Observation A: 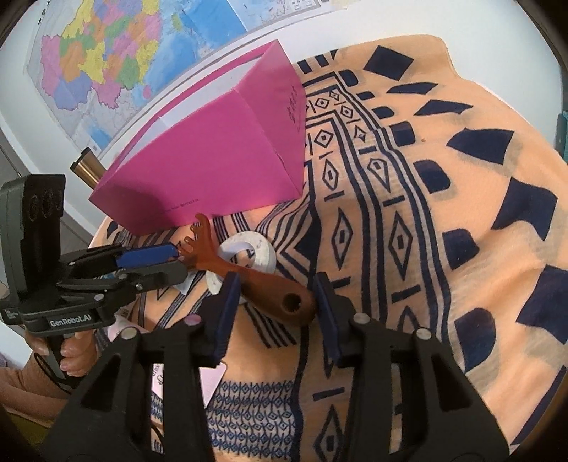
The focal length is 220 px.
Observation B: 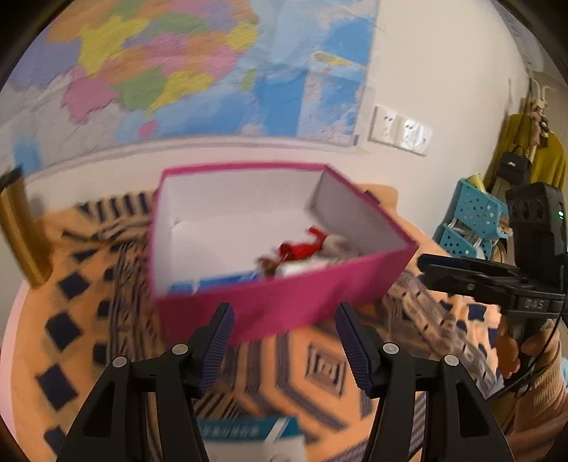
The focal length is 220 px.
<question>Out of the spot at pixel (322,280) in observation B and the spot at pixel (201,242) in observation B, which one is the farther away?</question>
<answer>The spot at pixel (201,242) in observation B</answer>
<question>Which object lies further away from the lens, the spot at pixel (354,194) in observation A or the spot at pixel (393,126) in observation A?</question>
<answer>The spot at pixel (393,126) in observation A</answer>
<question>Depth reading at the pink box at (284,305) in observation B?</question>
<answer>Approx. 19.3 centimetres</answer>
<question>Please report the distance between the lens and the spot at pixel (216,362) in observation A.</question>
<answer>Approx. 6.5 centimetres</answer>
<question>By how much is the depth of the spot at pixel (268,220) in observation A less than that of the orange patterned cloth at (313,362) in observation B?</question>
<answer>3.4 centimetres</answer>
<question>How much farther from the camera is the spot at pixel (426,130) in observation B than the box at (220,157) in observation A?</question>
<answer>29.2 centimetres</answer>
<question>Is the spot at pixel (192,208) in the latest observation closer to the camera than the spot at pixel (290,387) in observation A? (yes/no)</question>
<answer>No</answer>
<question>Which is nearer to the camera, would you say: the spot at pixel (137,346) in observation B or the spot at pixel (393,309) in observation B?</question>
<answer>The spot at pixel (137,346) in observation B</answer>
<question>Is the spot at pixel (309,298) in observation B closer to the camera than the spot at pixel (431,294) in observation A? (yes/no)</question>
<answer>No</answer>
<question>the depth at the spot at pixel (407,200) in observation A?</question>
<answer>Approx. 13.2 centimetres</answer>
